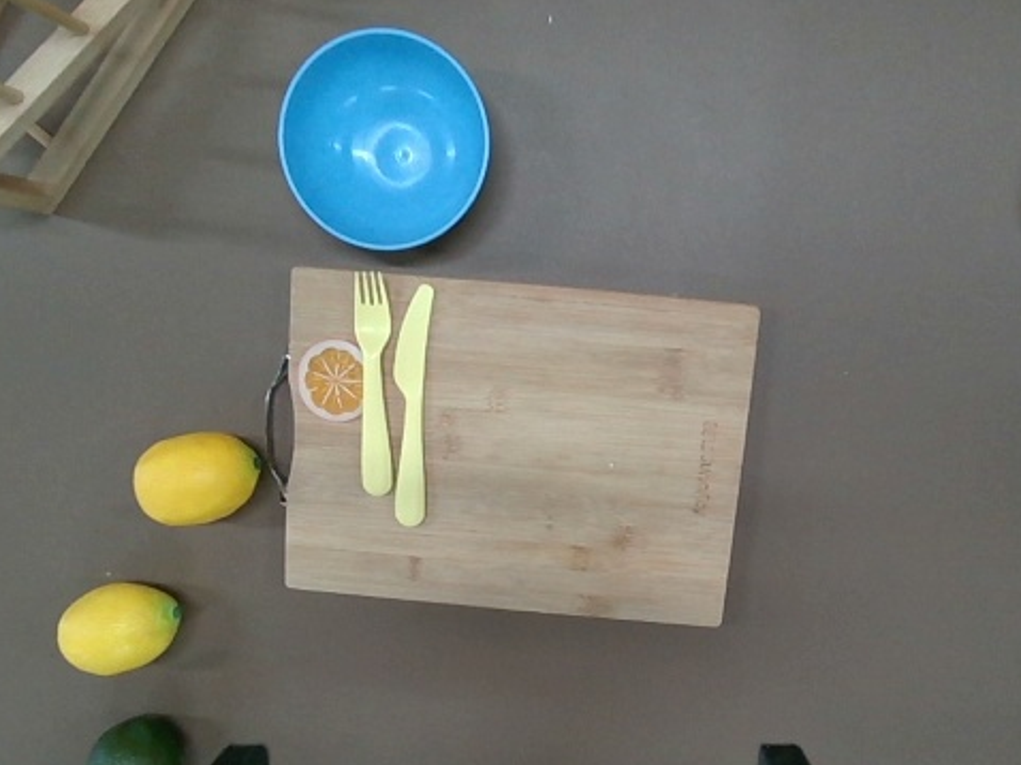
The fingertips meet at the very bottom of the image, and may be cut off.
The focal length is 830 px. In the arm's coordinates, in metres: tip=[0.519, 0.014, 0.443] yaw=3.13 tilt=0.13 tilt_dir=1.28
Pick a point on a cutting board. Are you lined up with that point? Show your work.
Cutting board: at (584, 409)
Going straight down, the gripper lands at: (576, 405)
Error right in the image ≈ 0.005 m
Error up in the image ≈ -0.003 m
Image right, in the arm's axes = (cos(yaw), sin(yaw)) = (cos(3.13), sin(3.13)) = (-1.000, 0.012)
Image up, in the arm's axes = (-sin(yaw), cos(yaw)) = (-0.012, -1.000)
Move = error right × image right + error up × image up = 0.005 × (-1.000, 0.012) + (-0.003) × (-0.012, -1.000) = (-0.005, 0.003) m
New position = tip + move = (0.519, 0.014) + (-0.005, 0.003) = (0.514, 0.017) m
Distance to move = √((-0.005)² + 0.003²) = 0.006 m
Lined up (within 0.02 m)? 0.006 < 0.02, so yes
